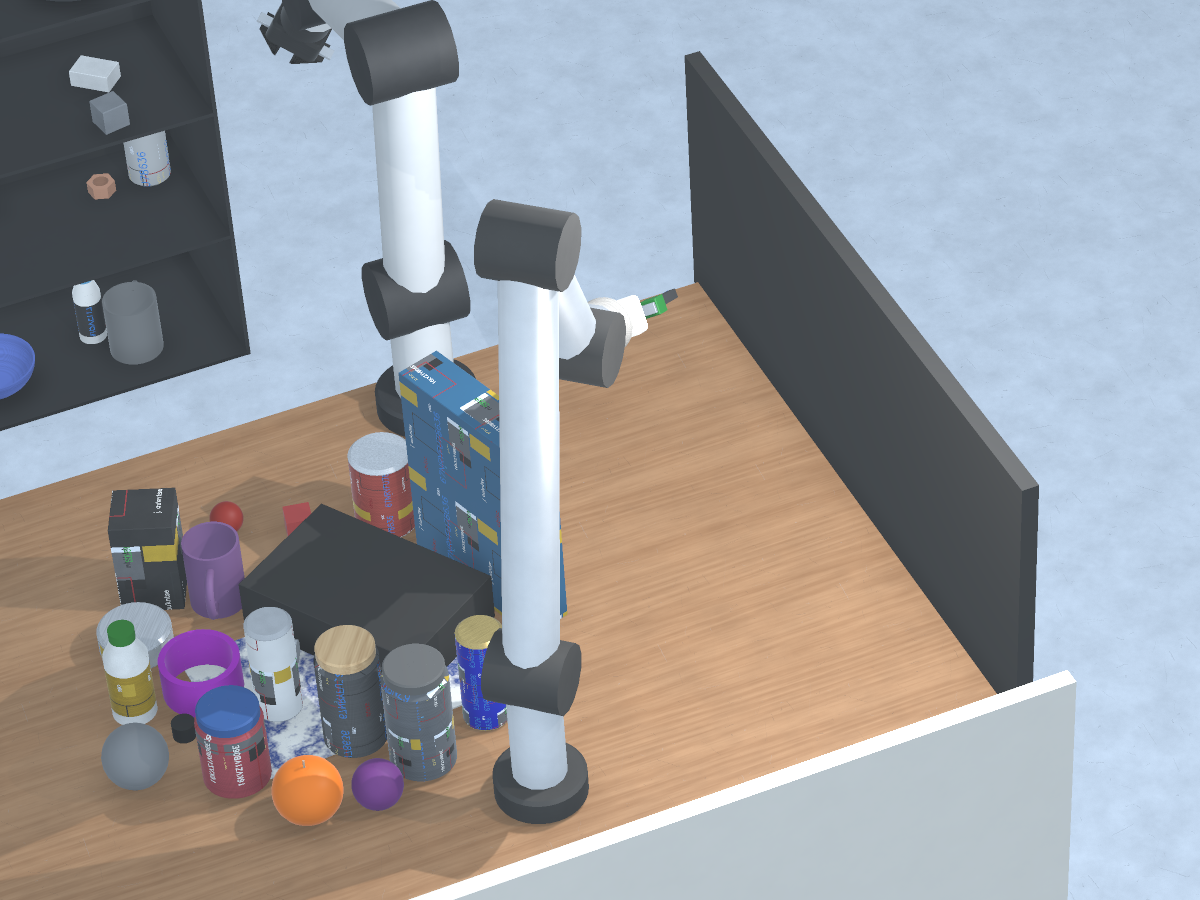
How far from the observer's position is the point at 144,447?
6.280m

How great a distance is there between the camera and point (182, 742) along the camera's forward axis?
447.0 cm

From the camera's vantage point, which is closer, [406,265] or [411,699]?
[411,699]

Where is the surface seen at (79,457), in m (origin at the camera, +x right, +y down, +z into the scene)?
(-0.807, 0.012, 6.269)

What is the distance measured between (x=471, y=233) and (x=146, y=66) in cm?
68.6

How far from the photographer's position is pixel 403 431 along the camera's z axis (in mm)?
4829

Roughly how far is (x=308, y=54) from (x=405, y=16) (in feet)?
1.763

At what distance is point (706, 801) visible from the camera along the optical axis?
13.721ft

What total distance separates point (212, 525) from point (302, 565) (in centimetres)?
11.7

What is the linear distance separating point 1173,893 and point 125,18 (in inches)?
84.36

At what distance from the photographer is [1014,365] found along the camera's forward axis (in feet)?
20.748

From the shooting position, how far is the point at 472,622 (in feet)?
14.436

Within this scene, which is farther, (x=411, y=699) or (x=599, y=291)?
(x=599, y=291)

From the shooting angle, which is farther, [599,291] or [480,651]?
[599,291]

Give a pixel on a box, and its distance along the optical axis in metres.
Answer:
(366, 585), 4.550 metres

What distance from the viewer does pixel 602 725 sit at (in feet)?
14.635

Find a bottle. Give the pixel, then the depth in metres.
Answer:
[128,675], 4.444 metres

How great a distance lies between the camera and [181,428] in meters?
6.309

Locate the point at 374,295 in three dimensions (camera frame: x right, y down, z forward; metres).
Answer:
(-0.264, -0.181, 4.737)
